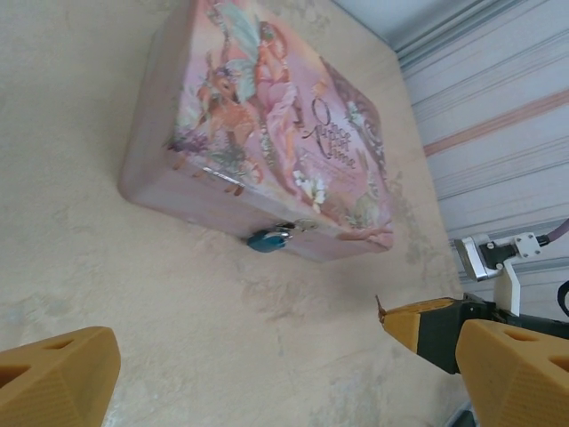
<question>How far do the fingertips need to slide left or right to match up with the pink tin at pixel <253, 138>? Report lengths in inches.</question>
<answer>0.8 inches left</answer>
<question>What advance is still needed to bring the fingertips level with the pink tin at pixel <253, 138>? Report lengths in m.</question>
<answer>~0.169 metres</answer>
